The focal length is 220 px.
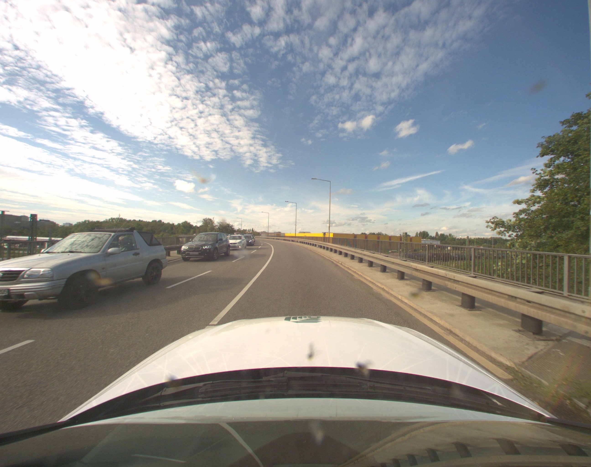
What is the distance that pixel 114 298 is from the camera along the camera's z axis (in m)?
5.36

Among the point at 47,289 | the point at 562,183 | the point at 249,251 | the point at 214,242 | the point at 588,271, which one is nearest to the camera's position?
the point at 47,289

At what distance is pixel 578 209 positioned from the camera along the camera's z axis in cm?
644

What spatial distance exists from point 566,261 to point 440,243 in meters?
4.09

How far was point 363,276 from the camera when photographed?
25.2 feet

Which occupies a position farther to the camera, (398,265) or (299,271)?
(299,271)

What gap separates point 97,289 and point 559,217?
42.0 feet

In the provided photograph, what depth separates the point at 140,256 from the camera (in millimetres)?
6373

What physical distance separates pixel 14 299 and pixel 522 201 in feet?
63.7

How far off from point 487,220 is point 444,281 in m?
9.76

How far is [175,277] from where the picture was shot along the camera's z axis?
795 cm

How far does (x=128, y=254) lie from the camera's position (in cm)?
590

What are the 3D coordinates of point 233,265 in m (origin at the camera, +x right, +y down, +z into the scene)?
(-3.20, 1.60, 10.71)

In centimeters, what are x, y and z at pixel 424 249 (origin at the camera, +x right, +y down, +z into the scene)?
(575, 78, 1016)

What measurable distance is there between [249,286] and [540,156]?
37.1 feet

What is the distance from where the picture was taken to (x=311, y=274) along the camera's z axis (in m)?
8.33

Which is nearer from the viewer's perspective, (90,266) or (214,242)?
(90,266)

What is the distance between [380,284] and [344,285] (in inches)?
39.4

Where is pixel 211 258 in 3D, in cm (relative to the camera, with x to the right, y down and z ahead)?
(-513, 151, 1287)

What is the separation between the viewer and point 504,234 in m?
11.3

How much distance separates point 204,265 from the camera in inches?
453

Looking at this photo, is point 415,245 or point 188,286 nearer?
point 188,286

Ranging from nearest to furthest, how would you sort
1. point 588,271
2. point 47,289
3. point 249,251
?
1. point 47,289
2. point 588,271
3. point 249,251
